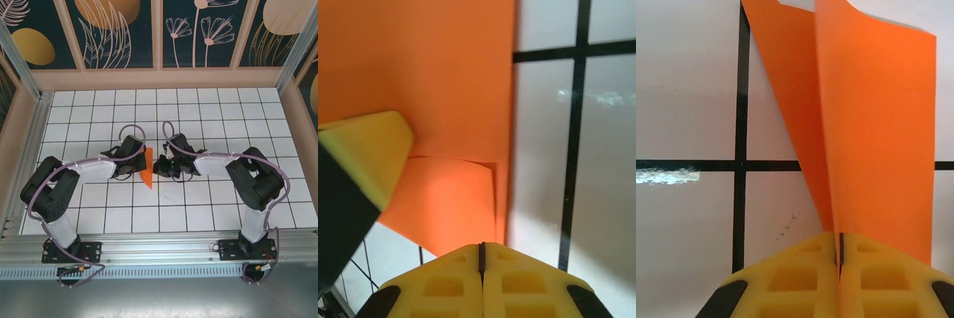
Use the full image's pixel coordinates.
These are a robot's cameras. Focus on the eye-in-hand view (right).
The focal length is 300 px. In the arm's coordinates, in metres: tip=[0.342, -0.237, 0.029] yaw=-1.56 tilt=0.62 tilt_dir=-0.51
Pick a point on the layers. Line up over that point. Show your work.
Layers: pixel (874, 123)
Where the gripper would land: (821, 232)
Error right in the image ≈ 0.022 m
Error up in the image ≈ 0.043 m
Image right, in the arm's axes = (cos(yaw), sin(yaw)) = (cos(-1.56), sin(-1.56)) = (0.011, -1.000)
Image up, in the arm's axes = (-sin(yaw), cos(yaw)) = (1.000, 0.011)
Move = error right × image right + error up × image up = 0.022 × (0.011, -1.000) + 0.043 × (1.000, 0.011) = (0.043, -0.022) m
Target = tip + move = (0.342, -0.237) + (0.043, -0.022) = (0.385, -0.259) m
Distance to move = √(0.043² + (-0.022)²) = 0.048 m
Lined up before the move (within 0.02 m)? 0.048 ≥ 0.02, so no
